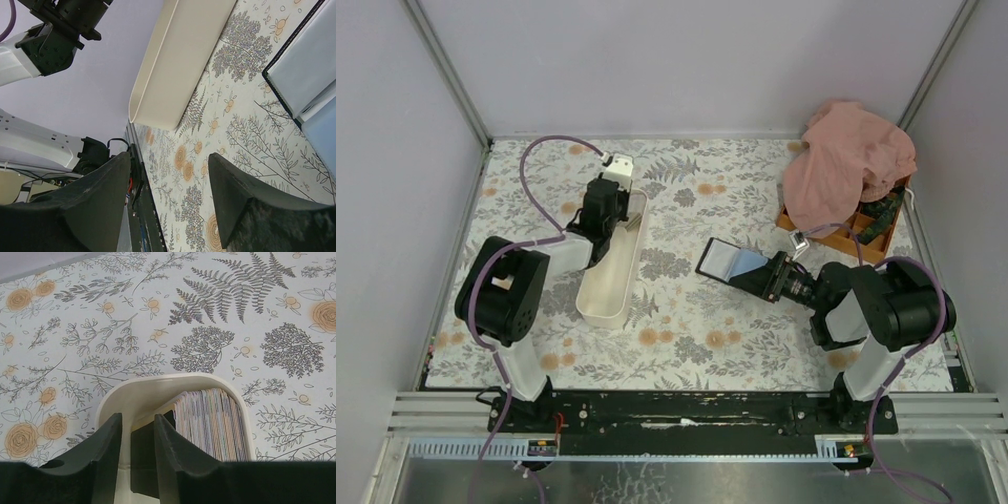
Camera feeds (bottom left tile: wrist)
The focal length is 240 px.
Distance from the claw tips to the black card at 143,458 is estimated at 0.061 m.
